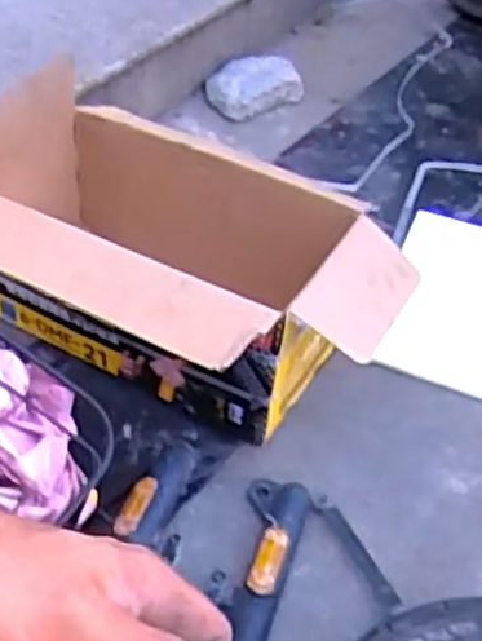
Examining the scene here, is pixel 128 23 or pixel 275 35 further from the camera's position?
pixel 275 35

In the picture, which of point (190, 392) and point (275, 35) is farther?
point (275, 35)

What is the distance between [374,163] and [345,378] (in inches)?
17.94

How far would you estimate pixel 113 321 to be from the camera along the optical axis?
2.612 feet

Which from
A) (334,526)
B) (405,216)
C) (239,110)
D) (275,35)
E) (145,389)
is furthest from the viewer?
(275,35)

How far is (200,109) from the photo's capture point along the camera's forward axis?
4.658 feet

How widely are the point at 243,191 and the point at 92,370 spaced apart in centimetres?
27.9

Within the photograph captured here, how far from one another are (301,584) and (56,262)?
1.325 ft

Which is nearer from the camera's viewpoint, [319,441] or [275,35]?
[319,441]

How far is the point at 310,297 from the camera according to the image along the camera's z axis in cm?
83.2

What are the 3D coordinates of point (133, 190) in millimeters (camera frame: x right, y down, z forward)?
(-131, -158, 1031)

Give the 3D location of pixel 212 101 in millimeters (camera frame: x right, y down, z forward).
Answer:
(-48, -364, 1414)

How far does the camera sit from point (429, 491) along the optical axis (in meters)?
0.939

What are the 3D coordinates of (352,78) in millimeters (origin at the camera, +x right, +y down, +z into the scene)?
(198, -436, 1552)

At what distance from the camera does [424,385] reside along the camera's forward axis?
102.7 centimetres

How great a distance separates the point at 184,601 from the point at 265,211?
0.682 m

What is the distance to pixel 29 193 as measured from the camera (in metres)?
1.074

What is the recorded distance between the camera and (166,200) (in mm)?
1019

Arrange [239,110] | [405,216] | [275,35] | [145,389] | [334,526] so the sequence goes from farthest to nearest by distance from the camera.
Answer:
[275,35] → [239,110] → [405,216] → [145,389] → [334,526]

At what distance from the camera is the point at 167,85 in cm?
143.0

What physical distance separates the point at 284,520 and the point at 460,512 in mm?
203

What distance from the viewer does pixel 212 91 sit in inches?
55.58

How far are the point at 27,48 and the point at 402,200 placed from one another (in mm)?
589
